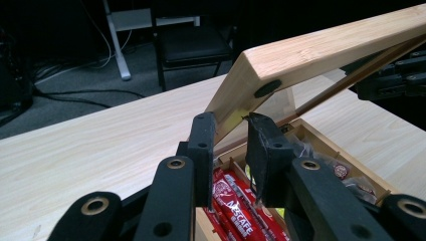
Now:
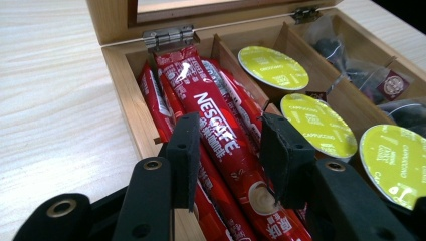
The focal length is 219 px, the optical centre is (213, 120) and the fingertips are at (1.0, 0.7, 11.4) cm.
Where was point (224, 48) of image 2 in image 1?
[236, 166]
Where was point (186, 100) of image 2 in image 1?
[223, 206]
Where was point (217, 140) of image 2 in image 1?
[242, 227]
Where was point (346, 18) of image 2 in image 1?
[306, 125]
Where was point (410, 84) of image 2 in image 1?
[350, 169]
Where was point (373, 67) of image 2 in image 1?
[328, 158]
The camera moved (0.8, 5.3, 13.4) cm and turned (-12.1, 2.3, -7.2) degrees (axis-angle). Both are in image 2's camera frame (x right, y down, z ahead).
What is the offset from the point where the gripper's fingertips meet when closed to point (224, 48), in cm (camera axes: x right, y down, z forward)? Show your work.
Same point in image 1: (236, 166)
Lens distortion: small
Without the rotation = (236, 166) rotated by (12.1, -2.3, 7.2) degrees = (224, 121)
Shift in y = 121 − 48 = 73 px
Pixels from centre = 121 − 120 = 1 px
Depth = (focal length × move down − pixels from centre × move ahead) / shift = (219 × 5.3 − 1 × 13.4) / 73 = (1160.7 − 13.4) / 73 = 1147.3 / 73 = 15.7 cm
Right of the camera = (x − centre x) × depth / focal length = (224 − 213) × 15.7 / 219 = 0.8 cm
Down from the camera = (y − centre y) × depth / focal length = (48 − 120) × 15.7 / 219 = -5.2 cm
From the fingertips = (right, down, depth) − fingertips = (0.8, -5.2, 15.7) − (1.0, 0.7, 11.4) = (-0.2, -5.9, 4.3) cm
If I closed now, would that point be between the fingertips? no
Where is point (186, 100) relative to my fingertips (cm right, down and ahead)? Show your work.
Same point in image 1: (223, 206)
Lens distortion: small
Without the rotation = (223, 206) rotated by (12.1, -2.3, 7.2) degrees = (206, 156)
Shift in y = 156 − 100 = 56 px
Pixels from centre = 156 − 120 = 36 px
Depth = (focal length × move down − pixels from centre × move ahead) / shift = (219 × 5.3 − 36 × 13.4) / 56 = (1160.7 − 482.4) / 56 = 678.3 / 56 = 12.1 cm
Right of the camera = (x − centre x) × depth / focal length = (186 − 213) × 12.1 / 219 = -1.5 cm
Down from the camera = (y − centre y) × depth / focal length = (100 − 120) × 12.1 / 219 = -1.1 cm
From the fingertips = (right, down, depth) − fingertips = (-1.5, -1.1, 12.1) − (1.0, 0.7, 11.4) = (-2.5, -1.8, 0.7) cm
If I closed now, would that point be between the fingertips? maybe
